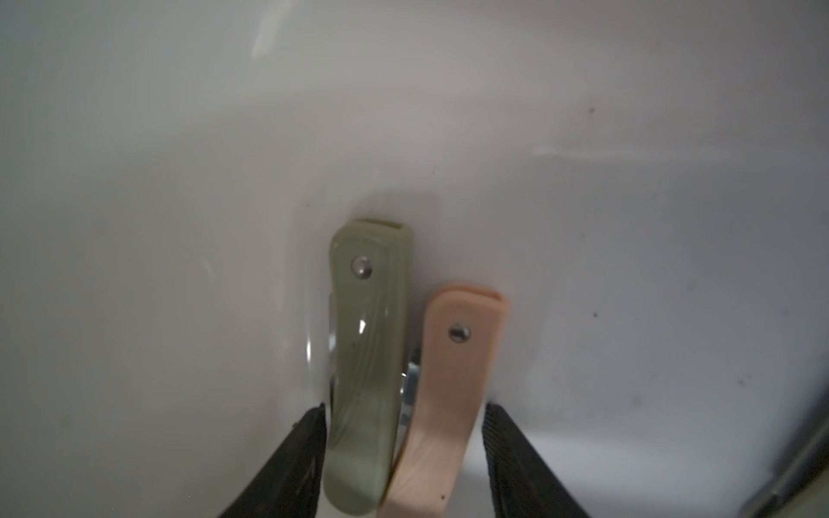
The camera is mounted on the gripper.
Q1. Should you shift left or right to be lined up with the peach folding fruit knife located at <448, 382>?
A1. Right.

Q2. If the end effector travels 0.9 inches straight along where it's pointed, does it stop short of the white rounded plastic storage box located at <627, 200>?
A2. No.

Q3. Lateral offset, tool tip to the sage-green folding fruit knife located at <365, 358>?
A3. 0.5 inches to the left.

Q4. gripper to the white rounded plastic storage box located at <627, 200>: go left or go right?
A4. Right.

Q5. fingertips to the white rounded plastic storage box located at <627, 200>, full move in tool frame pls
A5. 2.2 inches to the right, 2.6 inches up, 0.4 inches forward.

